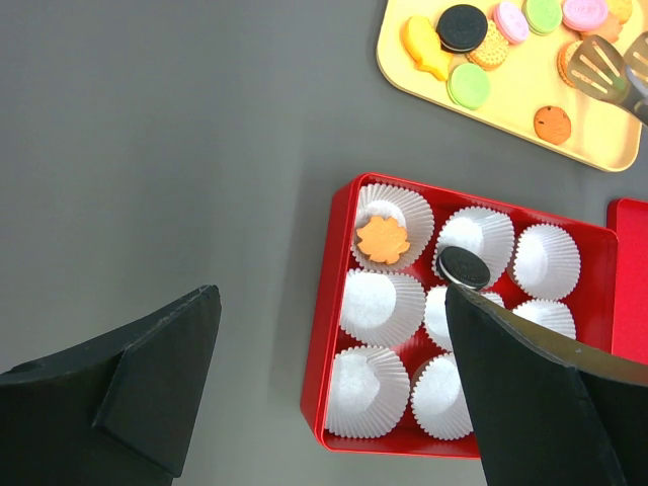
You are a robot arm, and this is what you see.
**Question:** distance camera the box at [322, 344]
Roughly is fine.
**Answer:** 0.29 m, roughly.

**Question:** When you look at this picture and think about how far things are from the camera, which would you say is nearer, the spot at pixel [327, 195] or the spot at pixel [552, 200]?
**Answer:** The spot at pixel [327, 195] is closer.

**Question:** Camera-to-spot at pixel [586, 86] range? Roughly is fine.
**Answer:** Roughly 0.37 m from the viewpoint.

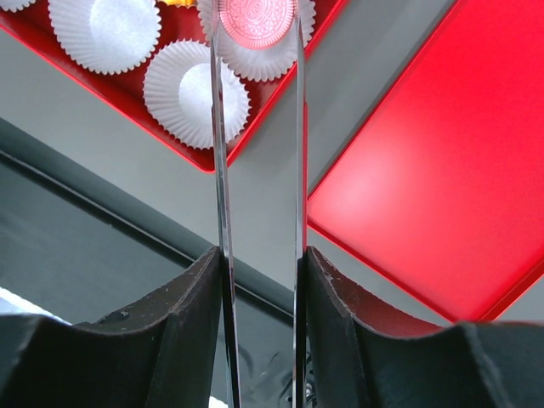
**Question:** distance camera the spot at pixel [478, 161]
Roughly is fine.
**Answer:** 0.26 m, roughly.

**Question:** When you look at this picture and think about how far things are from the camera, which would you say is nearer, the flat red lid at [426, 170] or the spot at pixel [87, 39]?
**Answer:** The spot at pixel [87, 39] is closer.

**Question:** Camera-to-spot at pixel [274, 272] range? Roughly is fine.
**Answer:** Roughly 0.30 m from the viewpoint.

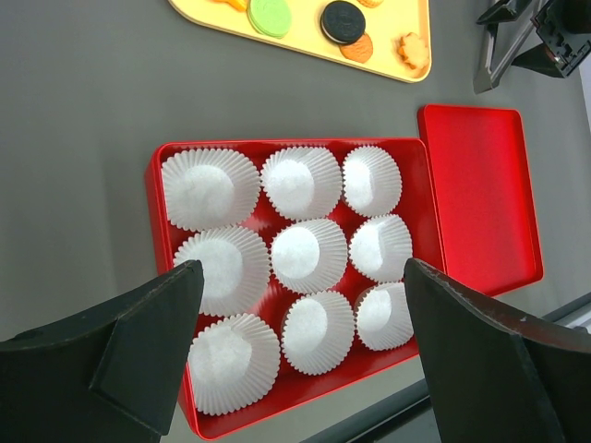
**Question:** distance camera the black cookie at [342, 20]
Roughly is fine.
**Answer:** 0.37 m, roughly.

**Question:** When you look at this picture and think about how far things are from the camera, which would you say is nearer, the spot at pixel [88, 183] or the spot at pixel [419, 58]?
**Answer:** The spot at pixel [88, 183] is closer.

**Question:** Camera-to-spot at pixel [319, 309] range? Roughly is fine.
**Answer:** Roughly 0.32 m from the viewpoint.

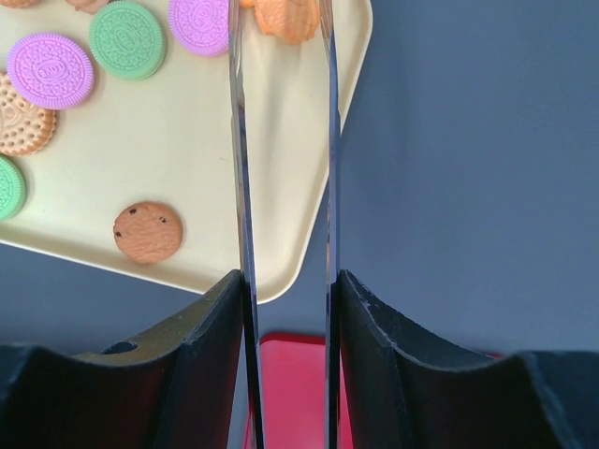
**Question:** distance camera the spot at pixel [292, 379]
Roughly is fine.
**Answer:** 0.27 m, roughly.

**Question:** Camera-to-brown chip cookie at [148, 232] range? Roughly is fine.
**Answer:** Roughly 0.24 m from the viewpoint.

